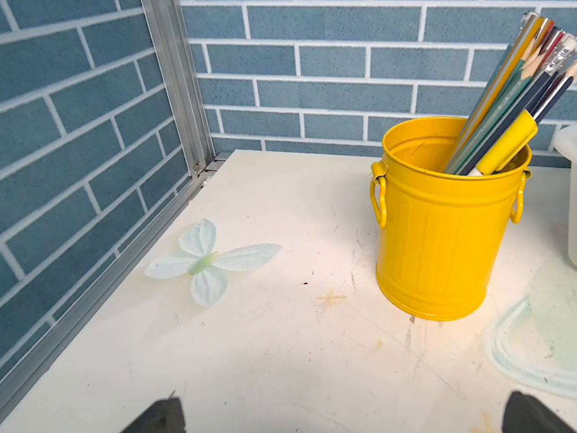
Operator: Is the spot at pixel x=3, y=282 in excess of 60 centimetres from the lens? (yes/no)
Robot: No.
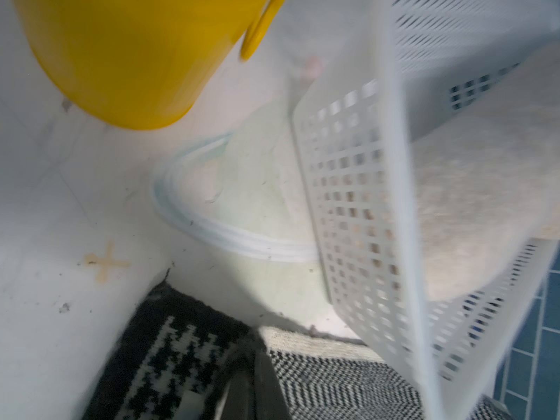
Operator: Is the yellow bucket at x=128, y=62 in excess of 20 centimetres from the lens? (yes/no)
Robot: No.
